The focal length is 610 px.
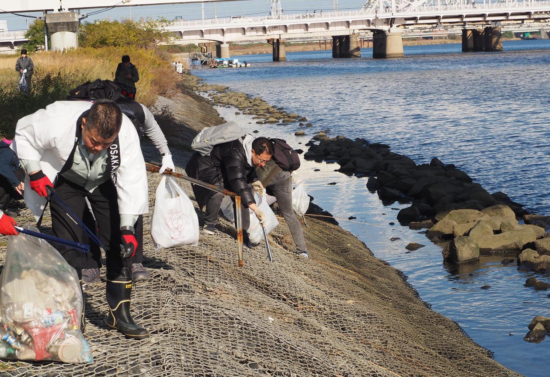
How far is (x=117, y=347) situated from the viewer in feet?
13.4

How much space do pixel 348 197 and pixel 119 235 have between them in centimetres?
1200

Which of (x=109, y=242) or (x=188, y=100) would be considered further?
(x=188, y=100)

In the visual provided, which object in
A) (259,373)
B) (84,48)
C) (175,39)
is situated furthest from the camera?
(175,39)

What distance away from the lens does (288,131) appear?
29.2 metres

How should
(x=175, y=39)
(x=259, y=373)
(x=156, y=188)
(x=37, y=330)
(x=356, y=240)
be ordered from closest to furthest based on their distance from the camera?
(x=37, y=330) < (x=259, y=373) < (x=156, y=188) < (x=356, y=240) < (x=175, y=39)

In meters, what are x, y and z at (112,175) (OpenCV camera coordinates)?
(-1.01, -0.08, 3.79)

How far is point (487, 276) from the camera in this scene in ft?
32.5

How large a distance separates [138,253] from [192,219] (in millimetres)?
1124

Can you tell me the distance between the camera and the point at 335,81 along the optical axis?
6278 centimetres

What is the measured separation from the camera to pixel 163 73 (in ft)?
103

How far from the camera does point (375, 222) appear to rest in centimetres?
1318

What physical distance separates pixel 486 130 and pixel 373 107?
12484mm

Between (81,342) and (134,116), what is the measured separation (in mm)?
2473

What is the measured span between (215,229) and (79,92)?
3782mm

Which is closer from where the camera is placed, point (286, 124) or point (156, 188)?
point (156, 188)

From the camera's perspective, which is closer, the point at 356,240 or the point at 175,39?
the point at 356,240

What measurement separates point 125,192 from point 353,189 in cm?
1316

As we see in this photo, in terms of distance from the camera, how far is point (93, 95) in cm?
439

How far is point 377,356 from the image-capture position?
19.4 ft

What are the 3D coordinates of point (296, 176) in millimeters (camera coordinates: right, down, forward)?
(274, -155, 7961)

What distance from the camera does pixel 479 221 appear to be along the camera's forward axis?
38.1 ft

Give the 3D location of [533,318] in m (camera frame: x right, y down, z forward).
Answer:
(3.40, 1.71, 8.02)
